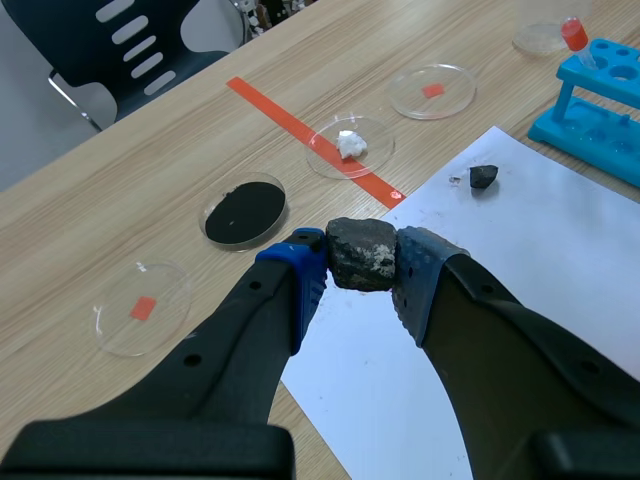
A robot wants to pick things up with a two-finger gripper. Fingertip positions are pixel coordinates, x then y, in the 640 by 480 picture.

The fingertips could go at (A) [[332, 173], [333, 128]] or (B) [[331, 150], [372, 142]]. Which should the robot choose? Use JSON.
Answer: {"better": "B", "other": "slips"}

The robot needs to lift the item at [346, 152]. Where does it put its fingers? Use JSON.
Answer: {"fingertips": [[327, 152], [375, 141]]}

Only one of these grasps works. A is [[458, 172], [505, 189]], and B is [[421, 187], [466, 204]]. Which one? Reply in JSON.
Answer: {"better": "A", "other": "misses"}

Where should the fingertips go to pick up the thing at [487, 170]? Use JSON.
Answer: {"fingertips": [[459, 194], [505, 169]]}

